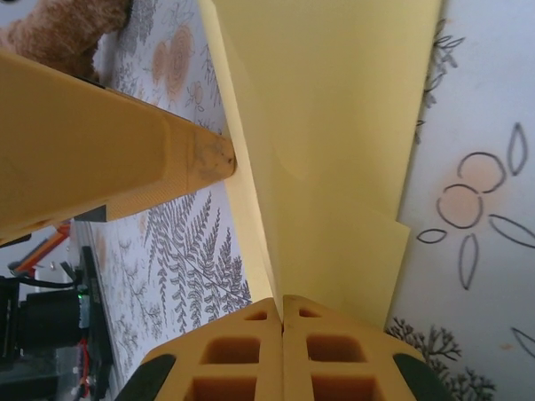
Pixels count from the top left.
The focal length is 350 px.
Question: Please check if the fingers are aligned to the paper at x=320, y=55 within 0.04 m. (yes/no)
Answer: no

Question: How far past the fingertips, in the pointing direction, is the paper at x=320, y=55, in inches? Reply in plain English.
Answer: The remaining forward travel before the fingers are even with the paper at x=320, y=55 is 1.0 in.

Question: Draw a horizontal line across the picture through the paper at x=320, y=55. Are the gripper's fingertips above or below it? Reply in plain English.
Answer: In the picture, the gripper's fingertips are below the paper at x=320, y=55.

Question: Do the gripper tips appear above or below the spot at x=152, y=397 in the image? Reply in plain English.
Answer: In the image, the gripper tips are above the spot at x=152, y=397.

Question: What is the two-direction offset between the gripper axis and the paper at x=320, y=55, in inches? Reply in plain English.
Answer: In the gripper's own frame, pointing the fingers straight at the paper at x=320, y=55 calls for a shift of 0.4 in right and 2.5 in up.

